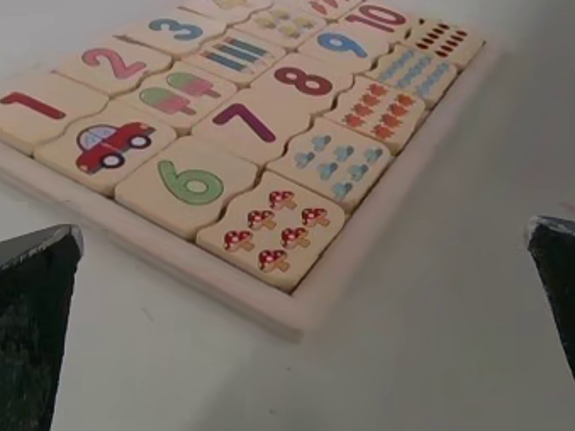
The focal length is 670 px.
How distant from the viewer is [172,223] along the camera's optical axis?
6.63 inches

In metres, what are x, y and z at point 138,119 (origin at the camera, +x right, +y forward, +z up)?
(-0.046, 0.199, 0.029)

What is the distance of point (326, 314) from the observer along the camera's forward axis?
0.160m

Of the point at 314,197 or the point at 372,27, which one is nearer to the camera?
the point at 314,197

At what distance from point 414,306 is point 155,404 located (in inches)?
2.69

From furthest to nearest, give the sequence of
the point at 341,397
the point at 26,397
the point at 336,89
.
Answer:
the point at 336,89, the point at 341,397, the point at 26,397

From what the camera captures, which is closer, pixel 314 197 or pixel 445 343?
pixel 445 343

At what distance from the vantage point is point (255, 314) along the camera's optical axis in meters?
0.155

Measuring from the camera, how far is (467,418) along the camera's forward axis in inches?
5.71

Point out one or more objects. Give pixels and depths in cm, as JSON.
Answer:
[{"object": "puzzle board", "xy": [285, 294], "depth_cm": 16.0}]

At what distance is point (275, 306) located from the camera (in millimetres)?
157

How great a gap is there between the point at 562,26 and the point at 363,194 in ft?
0.645

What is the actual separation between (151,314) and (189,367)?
0.016m

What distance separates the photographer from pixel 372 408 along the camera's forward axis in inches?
5.61

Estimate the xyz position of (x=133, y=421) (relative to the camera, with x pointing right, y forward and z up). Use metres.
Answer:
(-0.030, 0.129, -0.039)

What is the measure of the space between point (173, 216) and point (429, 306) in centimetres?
6.8

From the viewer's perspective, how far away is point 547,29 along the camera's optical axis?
1.061 feet

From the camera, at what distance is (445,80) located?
10.05 inches
